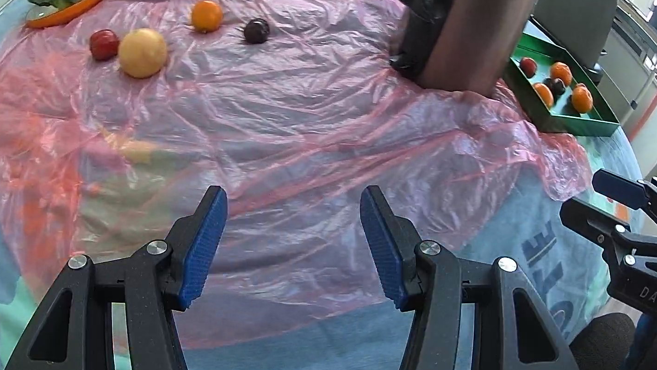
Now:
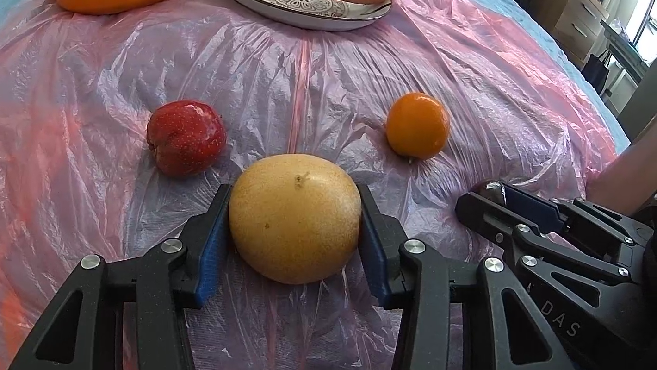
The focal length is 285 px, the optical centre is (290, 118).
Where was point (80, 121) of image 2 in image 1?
[63, 54]
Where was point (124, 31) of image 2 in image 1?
[74, 25]
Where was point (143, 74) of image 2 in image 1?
[86, 35]
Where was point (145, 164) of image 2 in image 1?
[90, 59]
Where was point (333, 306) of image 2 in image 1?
[157, 80]
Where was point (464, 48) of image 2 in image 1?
out of view
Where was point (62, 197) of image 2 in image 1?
[58, 76]
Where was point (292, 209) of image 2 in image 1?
[131, 40]
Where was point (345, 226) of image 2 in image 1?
[149, 42]
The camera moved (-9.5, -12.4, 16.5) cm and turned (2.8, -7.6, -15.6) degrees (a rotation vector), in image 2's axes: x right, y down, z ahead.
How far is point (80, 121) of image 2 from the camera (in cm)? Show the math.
Match in image 1: (63, 54)
Lens distortion: too large to triangulate
Depth: about 11.3 cm
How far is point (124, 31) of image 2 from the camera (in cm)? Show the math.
Match in image 1: (74, 25)
Lens distortion: too large to triangulate
Depth: about 17.2 cm
